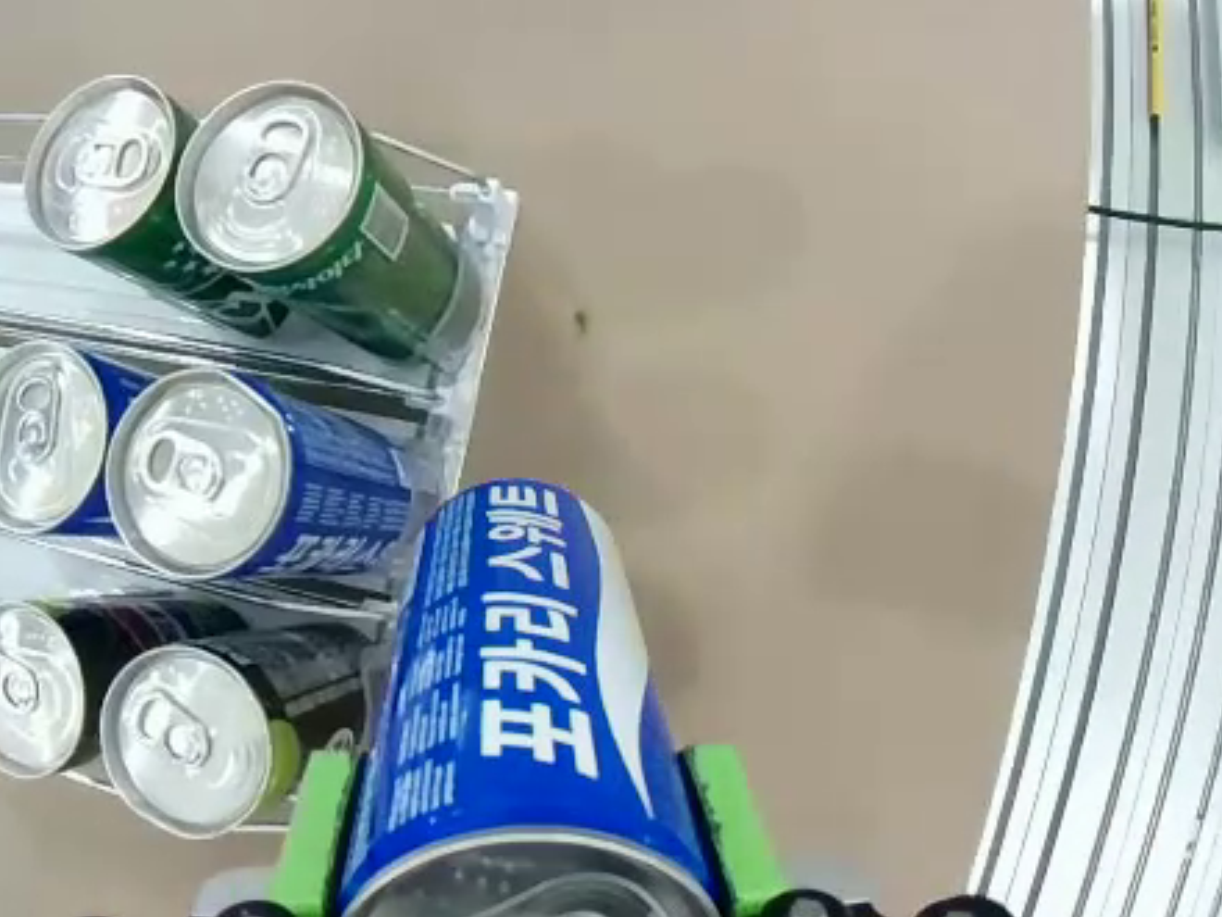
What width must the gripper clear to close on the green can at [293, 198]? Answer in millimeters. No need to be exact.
48 mm
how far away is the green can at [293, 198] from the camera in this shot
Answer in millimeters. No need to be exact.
238 mm
